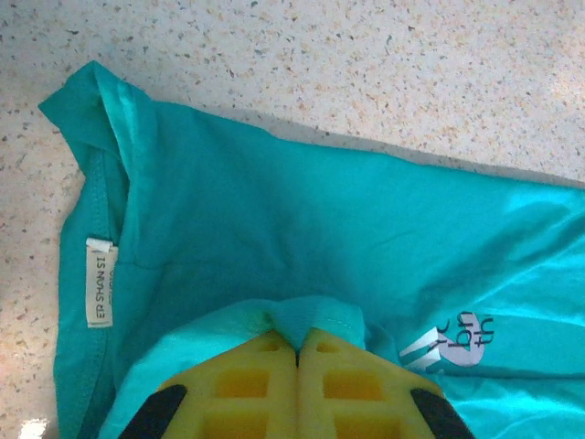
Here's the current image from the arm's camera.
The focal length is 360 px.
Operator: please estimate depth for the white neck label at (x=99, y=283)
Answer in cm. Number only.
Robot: 17.1
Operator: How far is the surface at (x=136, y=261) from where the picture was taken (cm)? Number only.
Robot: 17.0
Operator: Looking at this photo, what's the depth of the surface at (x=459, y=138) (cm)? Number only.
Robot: 24.4
